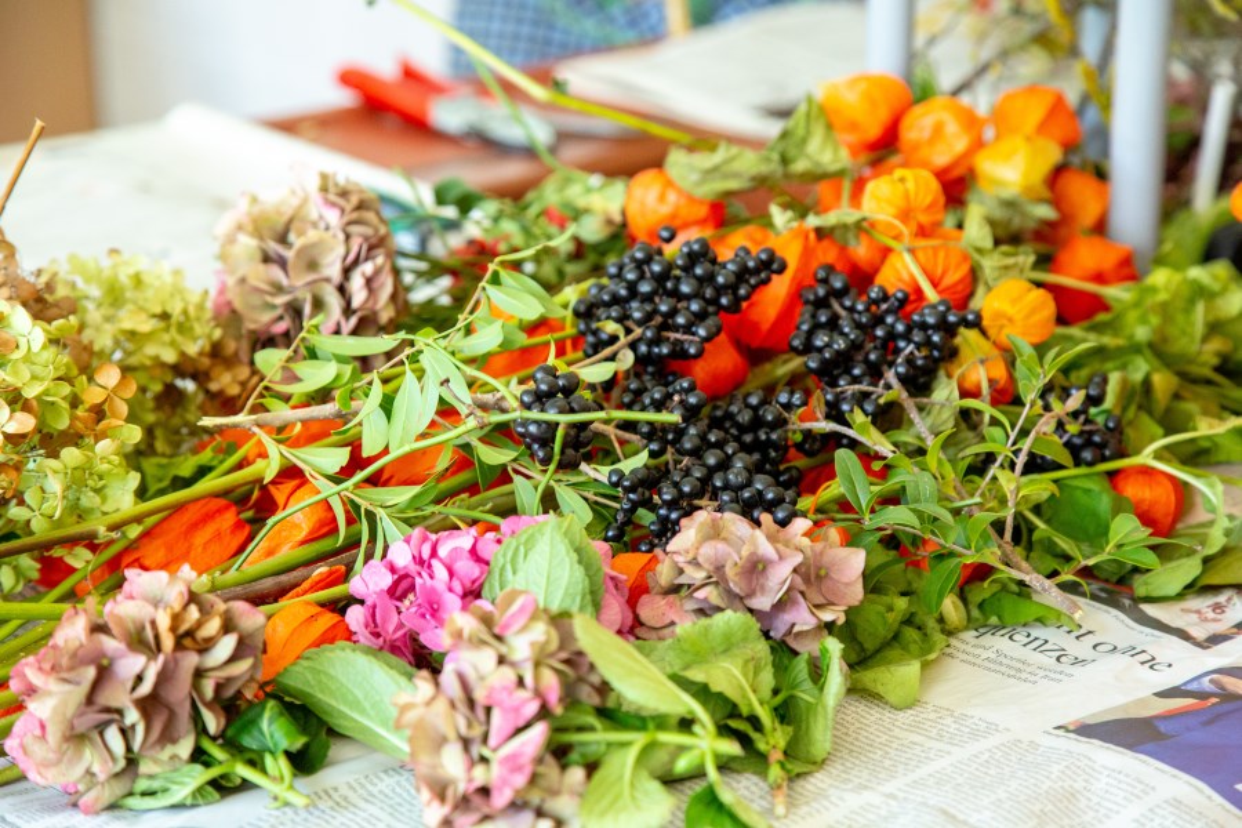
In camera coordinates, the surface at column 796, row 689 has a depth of 26 inches.
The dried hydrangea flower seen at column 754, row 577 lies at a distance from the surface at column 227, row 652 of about 7 inches.
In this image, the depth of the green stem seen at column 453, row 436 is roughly 28 inches.
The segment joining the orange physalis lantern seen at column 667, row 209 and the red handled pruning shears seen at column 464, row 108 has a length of 21 inches.
